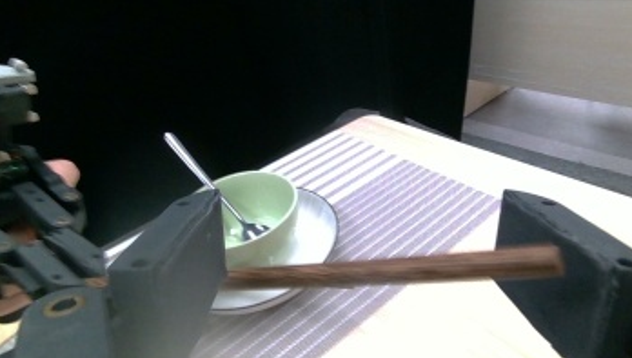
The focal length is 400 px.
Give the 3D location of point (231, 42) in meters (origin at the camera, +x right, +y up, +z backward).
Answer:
(-0.288, 0.466, -1.366)

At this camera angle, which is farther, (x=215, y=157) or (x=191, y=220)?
(x=215, y=157)

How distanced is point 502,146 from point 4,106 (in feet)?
5.930

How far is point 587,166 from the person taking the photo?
1.494 m

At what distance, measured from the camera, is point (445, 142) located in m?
0.549

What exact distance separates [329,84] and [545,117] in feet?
3.344

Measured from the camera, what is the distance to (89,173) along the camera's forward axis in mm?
1214

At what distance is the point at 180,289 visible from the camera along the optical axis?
7.4 cm

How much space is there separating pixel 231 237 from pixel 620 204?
1.323 ft

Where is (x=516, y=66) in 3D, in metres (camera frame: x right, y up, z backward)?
(0.798, 0.447, -1.553)

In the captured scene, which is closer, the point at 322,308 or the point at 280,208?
the point at 322,308

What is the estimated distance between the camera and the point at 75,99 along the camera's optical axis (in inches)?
43.88

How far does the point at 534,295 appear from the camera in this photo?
0.084 meters

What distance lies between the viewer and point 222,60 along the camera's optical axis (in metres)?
1.368

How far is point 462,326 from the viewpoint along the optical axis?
12.24 inches

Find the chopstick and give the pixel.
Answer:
(395,268)

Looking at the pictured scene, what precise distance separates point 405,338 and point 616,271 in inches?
10.75

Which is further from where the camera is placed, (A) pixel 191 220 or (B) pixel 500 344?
(B) pixel 500 344
